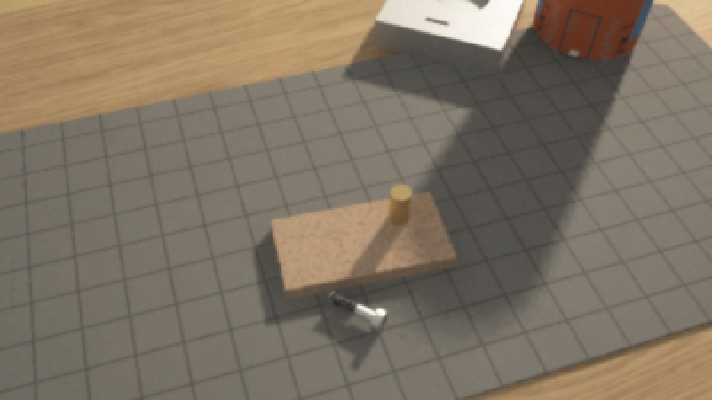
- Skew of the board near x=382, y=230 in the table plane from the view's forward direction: 76°
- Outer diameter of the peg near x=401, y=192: 1.1 centimeters
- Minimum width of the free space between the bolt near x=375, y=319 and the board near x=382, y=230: 0.5 centimeters
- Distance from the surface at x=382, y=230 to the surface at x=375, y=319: 5.7 centimeters
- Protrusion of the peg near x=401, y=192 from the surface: 2.1 centimeters
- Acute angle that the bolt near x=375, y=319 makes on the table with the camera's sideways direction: 30°
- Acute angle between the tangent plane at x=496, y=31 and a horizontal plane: 0°
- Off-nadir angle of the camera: 41°
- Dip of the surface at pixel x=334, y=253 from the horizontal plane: 0°
